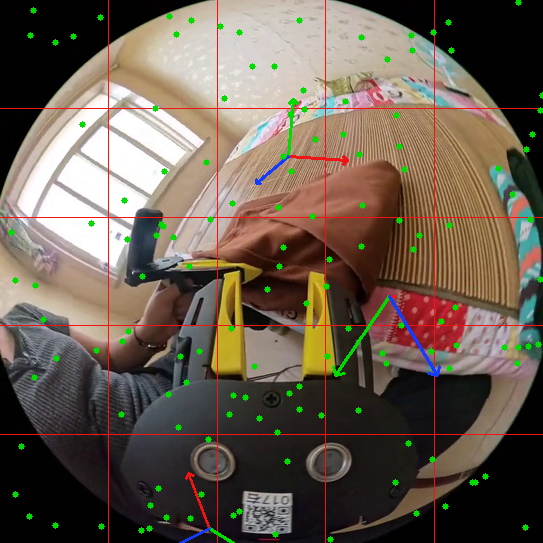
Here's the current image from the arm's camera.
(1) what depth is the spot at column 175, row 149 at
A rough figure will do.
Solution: 1.3m
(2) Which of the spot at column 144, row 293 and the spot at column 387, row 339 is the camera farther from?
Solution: The spot at column 144, row 293
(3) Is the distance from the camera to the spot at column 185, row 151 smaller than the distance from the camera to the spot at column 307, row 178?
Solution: No
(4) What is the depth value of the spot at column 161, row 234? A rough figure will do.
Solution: 1.4m
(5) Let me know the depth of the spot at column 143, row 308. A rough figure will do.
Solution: 1.4m
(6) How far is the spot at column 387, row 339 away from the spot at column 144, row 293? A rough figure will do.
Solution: 1.9m
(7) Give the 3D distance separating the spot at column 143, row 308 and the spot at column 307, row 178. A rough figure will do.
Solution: 1.9m
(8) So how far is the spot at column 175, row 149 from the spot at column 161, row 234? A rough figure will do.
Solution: 1.1m
